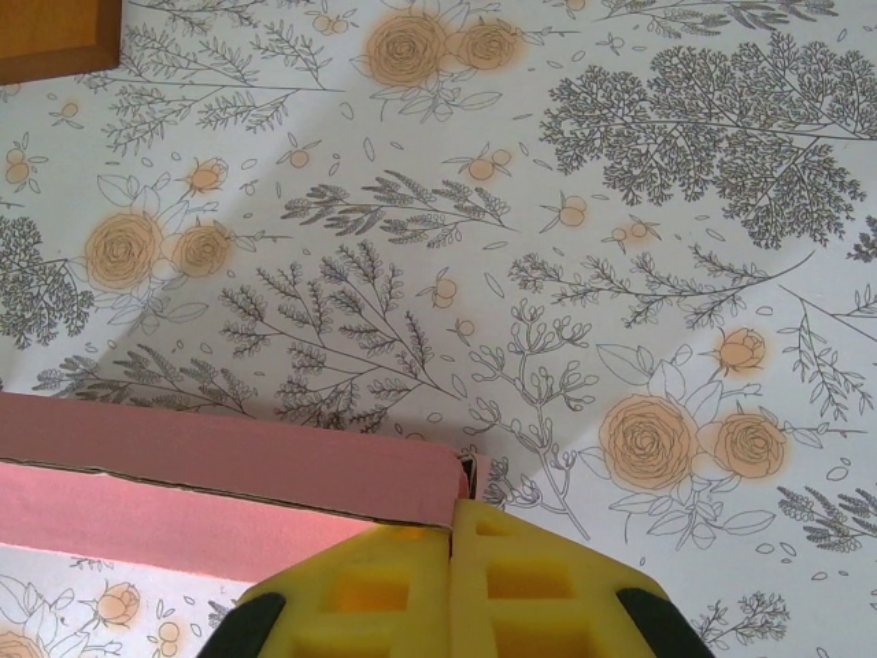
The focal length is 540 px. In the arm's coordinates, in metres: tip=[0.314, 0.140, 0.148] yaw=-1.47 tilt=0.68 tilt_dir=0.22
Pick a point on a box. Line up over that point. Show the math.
Box: pixel (207, 459)
Going straight down, the gripper lands at: (478, 489)
Gap right in the picture ≈ -0.039 m
Gap up in the picture ≈ 0.013 m
Picture right, in the arm's axes = (cos(yaw), sin(yaw)) = (cos(-1.47), sin(-1.47)) = (0.101, -0.995)
Picture up, in the arm's axes = (-sin(yaw), cos(yaw)) = (0.995, 0.101)
Move = gap right × picture right + gap up × picture up = -0.039 × (0.101, -0.995) + 0.013 × (0.995, 0.101) = (0.009, 0.040) m
Goal = tip + move = (0.314, 0.140) + (0.009, 0.040) = (0.323, 0.180) m
Distance to move = √(0.009² + 0.040²) = 0.041 m
Lined up to begin with (within 0.02 m)? 0.041 ≥ 0.02, so no
